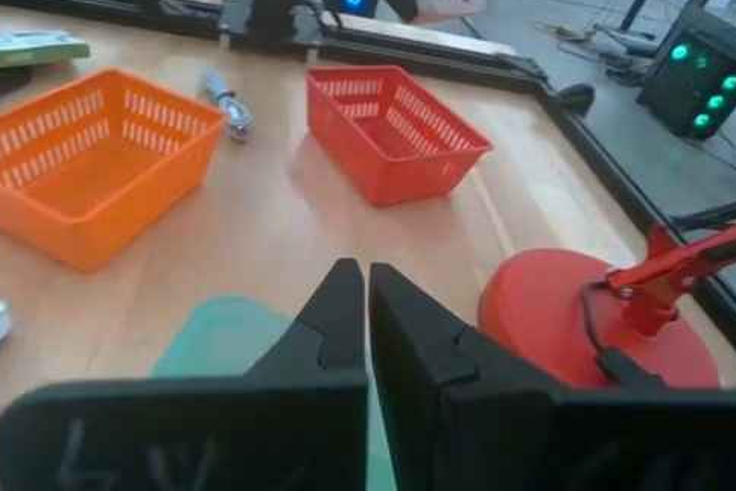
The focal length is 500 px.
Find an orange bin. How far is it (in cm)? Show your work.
Location: (70, 169)
Endpoints: (42, 96), (150, 224)
Span in the image = √((150 - 42)² + (224 - 96)²) = 167 px
True span ≈ 11.8 cm
Depth = focal length · true span / span in the image = 500 · 11.8 / 167 = 35.3 cm
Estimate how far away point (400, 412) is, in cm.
7.9
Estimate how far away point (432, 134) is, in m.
0.471
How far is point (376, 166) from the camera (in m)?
0.388
